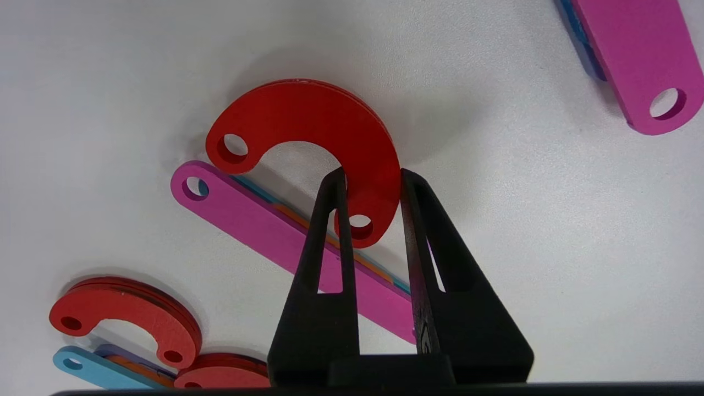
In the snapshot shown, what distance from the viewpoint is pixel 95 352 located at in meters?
0.19

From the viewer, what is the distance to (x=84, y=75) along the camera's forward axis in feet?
0.40

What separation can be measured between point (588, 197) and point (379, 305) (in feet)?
0.30

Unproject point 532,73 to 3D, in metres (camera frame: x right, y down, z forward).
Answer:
(0.059, -0.039, 0.113)

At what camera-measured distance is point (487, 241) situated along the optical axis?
5.72 inches

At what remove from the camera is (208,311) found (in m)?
0.17

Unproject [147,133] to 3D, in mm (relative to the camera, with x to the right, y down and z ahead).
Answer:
(-74, -23, 130)

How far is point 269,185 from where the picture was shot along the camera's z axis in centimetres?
13.8

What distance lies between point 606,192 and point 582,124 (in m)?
0.03

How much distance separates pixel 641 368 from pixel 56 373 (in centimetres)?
32.3

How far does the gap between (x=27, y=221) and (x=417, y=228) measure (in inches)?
6.67

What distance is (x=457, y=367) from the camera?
0.209 feet

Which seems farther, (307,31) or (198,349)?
(198,349)

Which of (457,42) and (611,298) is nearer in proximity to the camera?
(457,42)

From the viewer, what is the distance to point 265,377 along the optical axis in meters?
0.19

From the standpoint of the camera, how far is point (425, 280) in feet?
0.27

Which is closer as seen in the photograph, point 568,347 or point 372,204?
point 372,204

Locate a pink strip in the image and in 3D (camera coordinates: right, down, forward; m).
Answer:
(264, 223), at (-0.032, 0.011, 0.134)

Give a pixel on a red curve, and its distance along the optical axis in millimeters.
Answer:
[307,124], 110 millimeters
